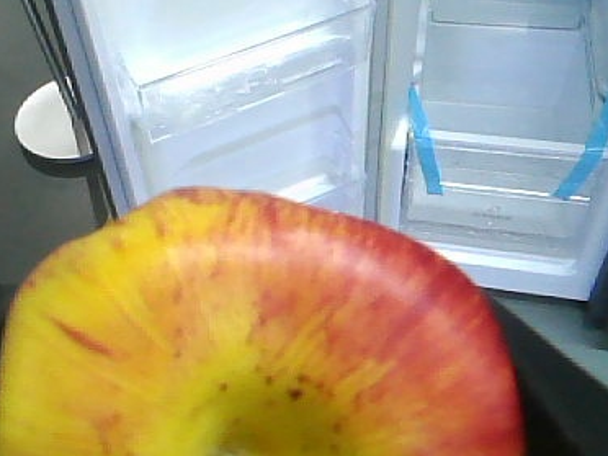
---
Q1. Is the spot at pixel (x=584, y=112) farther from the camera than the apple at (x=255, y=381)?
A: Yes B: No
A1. A

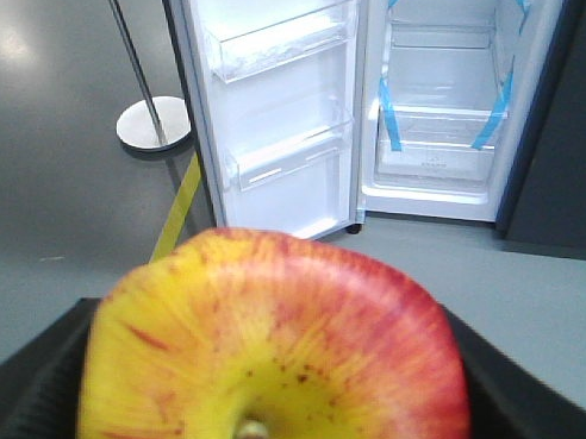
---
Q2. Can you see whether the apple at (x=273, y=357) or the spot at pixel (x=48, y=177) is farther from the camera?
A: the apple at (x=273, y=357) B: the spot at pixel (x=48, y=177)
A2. B

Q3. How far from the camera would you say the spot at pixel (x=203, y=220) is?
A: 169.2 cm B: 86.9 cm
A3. A

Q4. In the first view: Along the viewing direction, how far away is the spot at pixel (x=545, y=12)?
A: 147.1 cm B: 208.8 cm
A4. A

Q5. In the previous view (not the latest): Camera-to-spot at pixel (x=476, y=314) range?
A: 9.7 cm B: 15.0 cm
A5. A

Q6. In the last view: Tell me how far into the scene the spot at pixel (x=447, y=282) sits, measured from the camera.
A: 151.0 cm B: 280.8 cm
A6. A

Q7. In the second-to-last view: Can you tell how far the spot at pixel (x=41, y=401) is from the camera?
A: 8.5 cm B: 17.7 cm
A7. A

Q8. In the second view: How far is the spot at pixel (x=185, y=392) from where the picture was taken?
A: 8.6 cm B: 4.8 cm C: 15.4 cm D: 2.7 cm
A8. A

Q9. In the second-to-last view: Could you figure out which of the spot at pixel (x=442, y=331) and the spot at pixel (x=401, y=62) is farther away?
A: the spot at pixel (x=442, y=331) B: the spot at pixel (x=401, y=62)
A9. B

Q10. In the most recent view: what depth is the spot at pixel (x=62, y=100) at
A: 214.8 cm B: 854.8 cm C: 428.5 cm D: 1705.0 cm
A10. A

